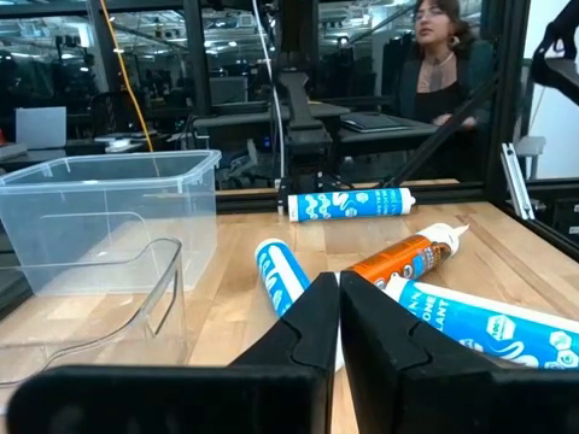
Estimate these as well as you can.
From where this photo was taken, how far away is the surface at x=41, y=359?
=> ~39.8 cm.
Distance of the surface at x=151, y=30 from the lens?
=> ~299.0 cm.
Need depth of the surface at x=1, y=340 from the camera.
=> ~43.0 cm.
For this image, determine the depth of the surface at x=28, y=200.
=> ~46.1 cm.
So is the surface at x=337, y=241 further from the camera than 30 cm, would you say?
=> Yes.
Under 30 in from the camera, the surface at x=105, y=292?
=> Yes.
